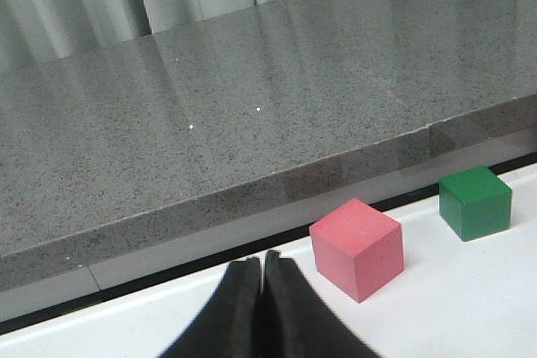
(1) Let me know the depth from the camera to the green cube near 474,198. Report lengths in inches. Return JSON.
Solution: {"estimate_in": 18.4}
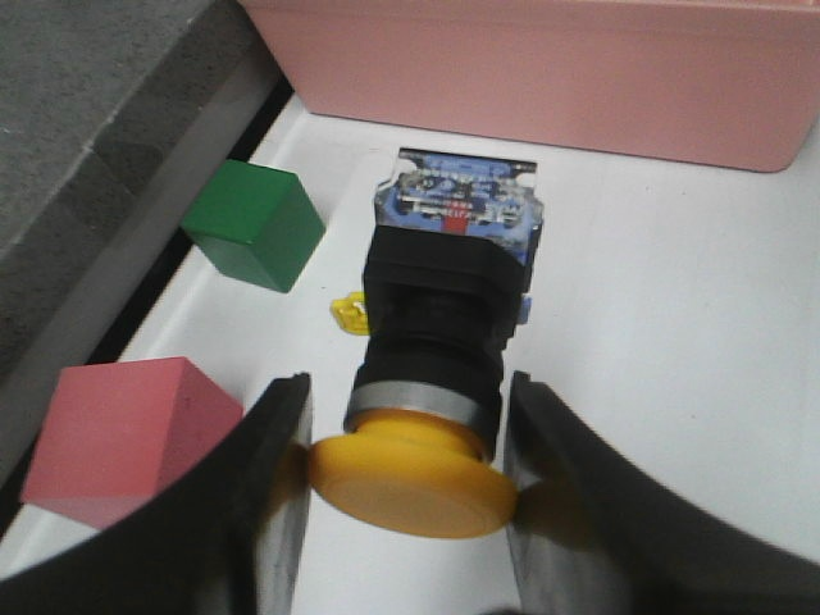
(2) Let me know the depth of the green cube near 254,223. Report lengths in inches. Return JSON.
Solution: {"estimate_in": 12.0}
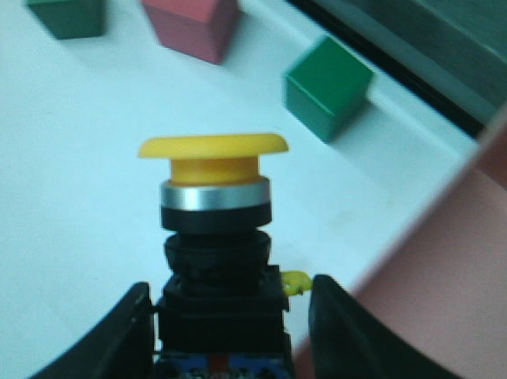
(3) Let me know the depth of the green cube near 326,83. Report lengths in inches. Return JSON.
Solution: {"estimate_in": 11.7}
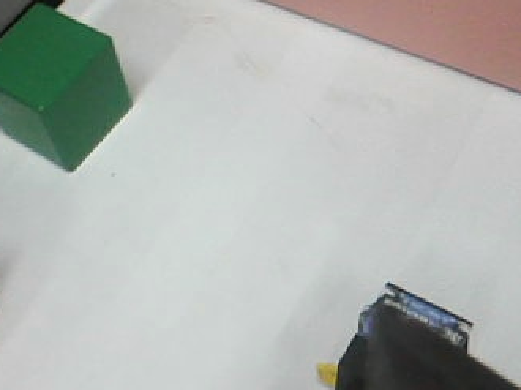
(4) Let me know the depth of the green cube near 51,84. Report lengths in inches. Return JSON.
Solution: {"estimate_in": 12.7}
